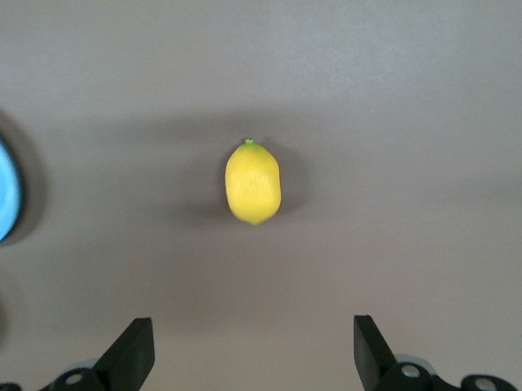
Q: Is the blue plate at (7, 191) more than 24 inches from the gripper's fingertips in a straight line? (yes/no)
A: no
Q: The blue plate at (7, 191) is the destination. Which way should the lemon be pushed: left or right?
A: left
